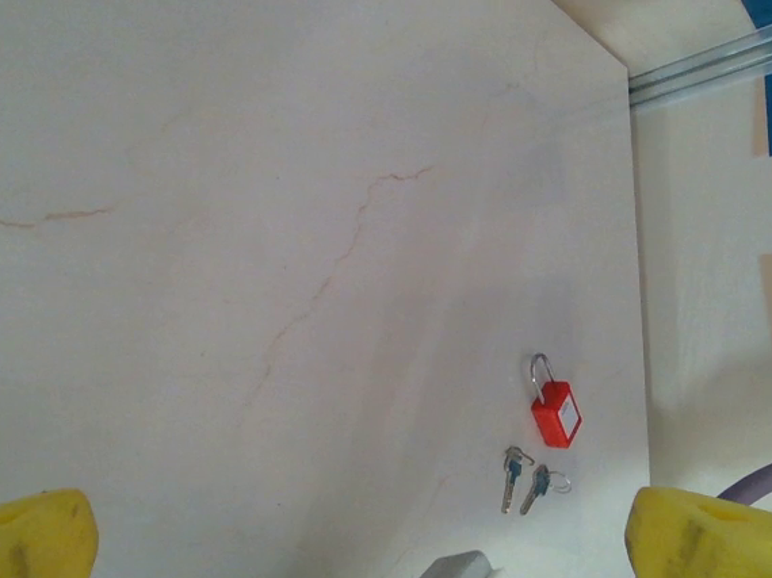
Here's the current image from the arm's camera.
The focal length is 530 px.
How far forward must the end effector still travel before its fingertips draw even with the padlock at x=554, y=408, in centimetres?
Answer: about 30.3 centimetres
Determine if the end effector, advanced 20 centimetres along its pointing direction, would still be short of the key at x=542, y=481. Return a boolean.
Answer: true
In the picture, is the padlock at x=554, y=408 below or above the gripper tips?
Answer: above
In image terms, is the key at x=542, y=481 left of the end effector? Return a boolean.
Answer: false
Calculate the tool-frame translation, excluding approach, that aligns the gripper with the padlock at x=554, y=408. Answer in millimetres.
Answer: right: 167 millimetres; down: 190 millimetres
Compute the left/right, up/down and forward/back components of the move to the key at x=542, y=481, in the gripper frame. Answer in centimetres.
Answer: right: 16.2 centimetres; down: 25.4 centimetres; forward: 28.5 centimetres
